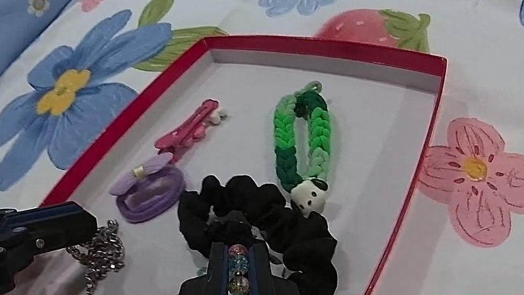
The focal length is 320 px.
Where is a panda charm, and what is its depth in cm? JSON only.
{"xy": [309, 193], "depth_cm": 15.2}
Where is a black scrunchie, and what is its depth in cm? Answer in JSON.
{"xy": [304, 240], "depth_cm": 13.2}
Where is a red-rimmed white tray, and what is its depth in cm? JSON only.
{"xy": [382, 95], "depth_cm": 19.1}
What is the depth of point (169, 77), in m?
0.266
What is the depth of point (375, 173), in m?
0.162
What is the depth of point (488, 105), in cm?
15.3
